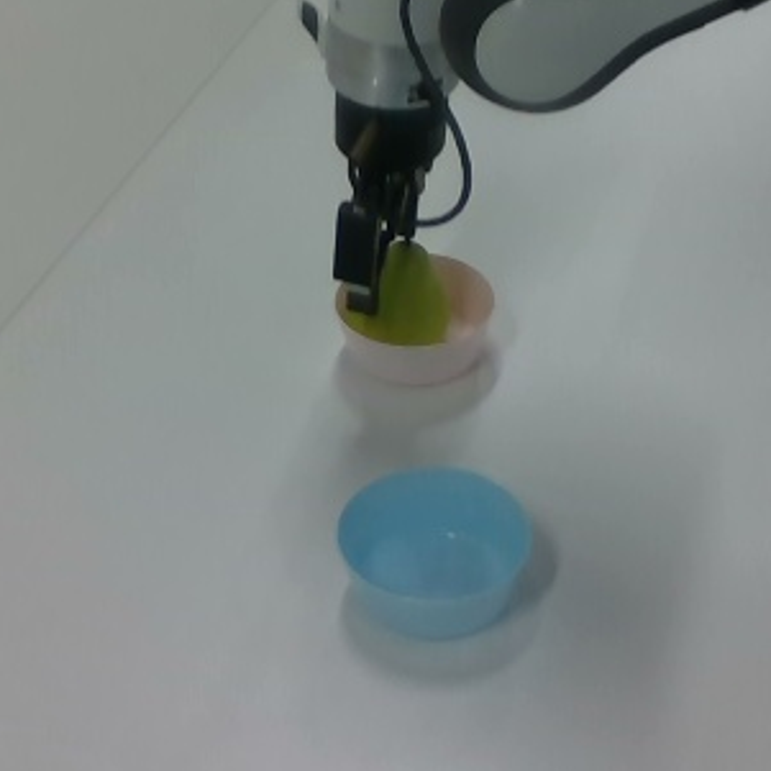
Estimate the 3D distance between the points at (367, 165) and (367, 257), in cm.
5.9
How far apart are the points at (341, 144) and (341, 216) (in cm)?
4.8
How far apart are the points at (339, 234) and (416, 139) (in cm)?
7.8
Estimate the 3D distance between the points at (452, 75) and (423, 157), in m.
0.061
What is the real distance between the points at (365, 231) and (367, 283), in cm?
3.8
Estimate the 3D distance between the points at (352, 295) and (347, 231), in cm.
6.5
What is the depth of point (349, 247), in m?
1.007
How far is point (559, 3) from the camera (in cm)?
80.7
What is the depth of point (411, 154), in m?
0.996
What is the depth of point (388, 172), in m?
1.002
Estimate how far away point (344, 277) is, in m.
1.025
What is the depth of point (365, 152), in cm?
99.8
